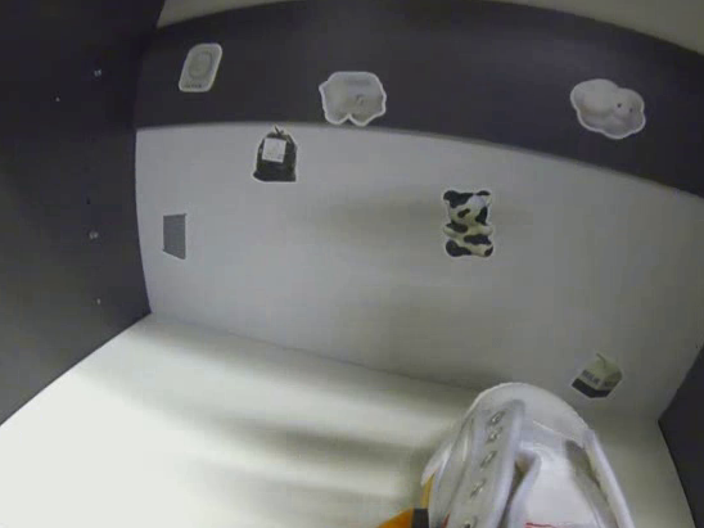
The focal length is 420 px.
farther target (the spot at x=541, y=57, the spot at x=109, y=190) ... spot at x=109, y=190
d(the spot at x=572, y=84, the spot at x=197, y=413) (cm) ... 35.3
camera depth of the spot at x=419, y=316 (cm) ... 29.8
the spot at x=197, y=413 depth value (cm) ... 26.3
